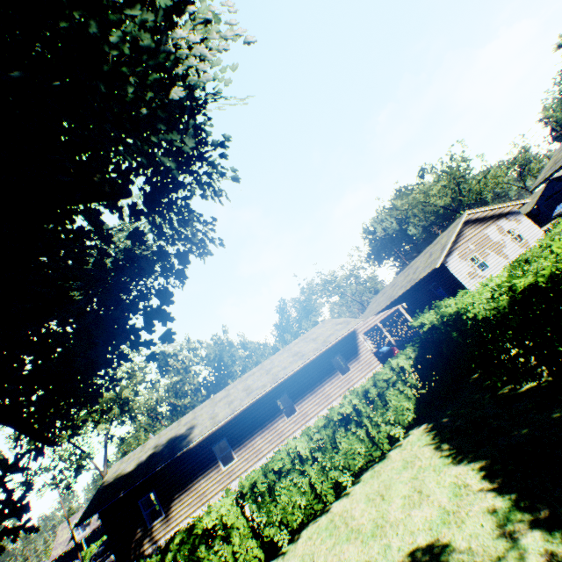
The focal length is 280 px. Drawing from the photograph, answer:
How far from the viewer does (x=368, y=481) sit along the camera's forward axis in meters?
9.14

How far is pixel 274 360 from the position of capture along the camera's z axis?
2438 centimetres

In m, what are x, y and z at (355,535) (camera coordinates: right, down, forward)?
(1.88, 6.45, 7.13)

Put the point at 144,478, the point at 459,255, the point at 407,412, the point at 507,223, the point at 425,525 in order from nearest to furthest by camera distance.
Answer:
the point at 425,525, the point at 407,412, the point at 144,478, the point at 459,255, the point at 507,223

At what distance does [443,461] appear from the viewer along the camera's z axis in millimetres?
7465

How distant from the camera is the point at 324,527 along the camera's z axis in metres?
8.41

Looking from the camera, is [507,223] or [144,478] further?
[507,223]

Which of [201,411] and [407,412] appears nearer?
[407,412]

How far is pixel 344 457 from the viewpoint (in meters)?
9.59

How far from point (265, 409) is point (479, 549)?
53.3 feet

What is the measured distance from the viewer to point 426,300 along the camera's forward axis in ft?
86.2

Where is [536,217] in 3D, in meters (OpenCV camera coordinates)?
(51.78, -12.88, 56.84)

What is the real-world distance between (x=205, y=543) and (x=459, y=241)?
1002 inches

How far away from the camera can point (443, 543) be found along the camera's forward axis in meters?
5.24

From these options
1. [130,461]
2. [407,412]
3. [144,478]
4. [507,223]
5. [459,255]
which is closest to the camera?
[407,412]

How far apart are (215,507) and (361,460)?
4.98 meters

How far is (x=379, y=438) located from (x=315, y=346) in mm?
11222

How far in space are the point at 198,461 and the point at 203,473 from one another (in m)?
0.78

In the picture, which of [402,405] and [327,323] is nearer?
[402,405]

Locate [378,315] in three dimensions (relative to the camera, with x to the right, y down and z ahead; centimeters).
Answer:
(804, 285, 2308)

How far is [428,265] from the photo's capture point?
77.8ft

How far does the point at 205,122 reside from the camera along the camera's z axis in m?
10.5

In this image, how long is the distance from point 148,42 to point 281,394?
19.6 meters
